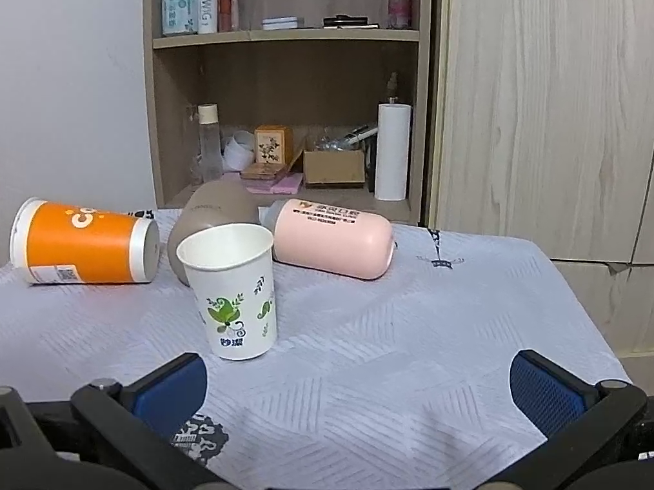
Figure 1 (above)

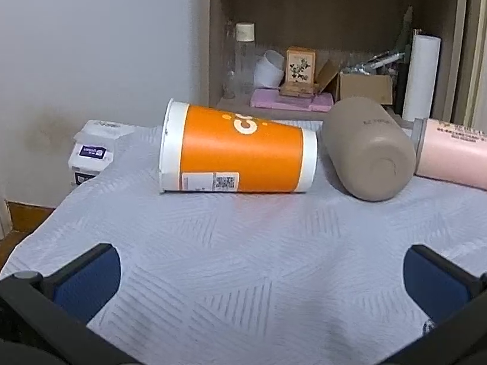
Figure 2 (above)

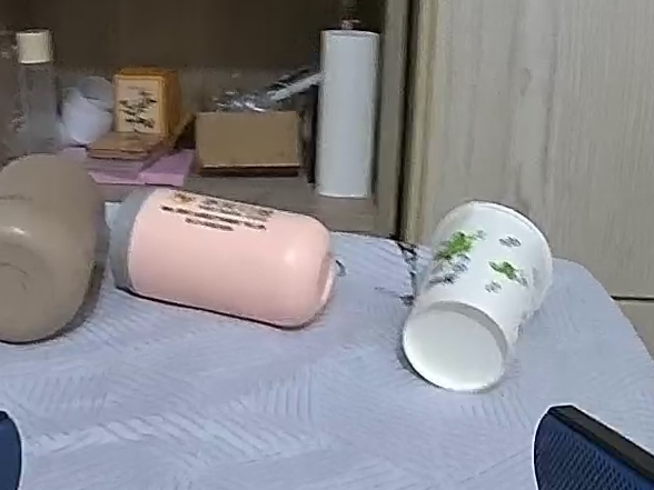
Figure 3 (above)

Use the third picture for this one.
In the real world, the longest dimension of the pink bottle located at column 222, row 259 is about 5.0 in.
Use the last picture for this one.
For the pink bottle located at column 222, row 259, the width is 2.4 in.
